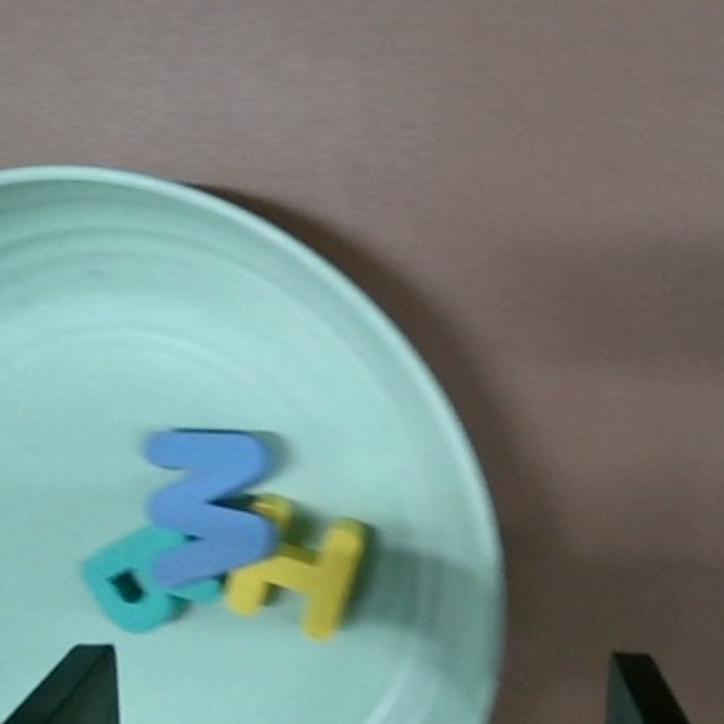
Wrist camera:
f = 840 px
Which side of the teal letter at (132, 583) is the inner side, facing the yellow letter at (301, 574), in the image, left or right?
Right.
If the teal letter at (132, 583) were moved to the other side of the yellow letter at (301, 574), which way would it travel in the picture, right or left?
Right.
